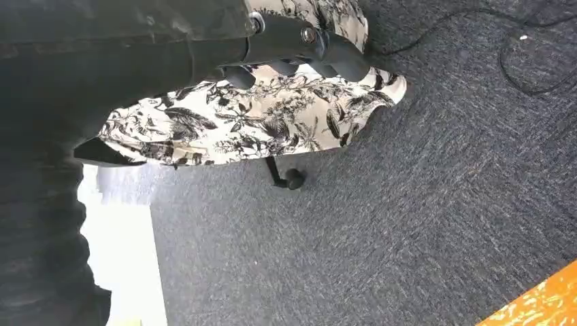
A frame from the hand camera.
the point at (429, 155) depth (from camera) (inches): 16.5
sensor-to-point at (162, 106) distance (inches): 14.2
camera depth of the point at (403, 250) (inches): 17.3
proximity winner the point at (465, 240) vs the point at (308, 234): point at (465, 240)
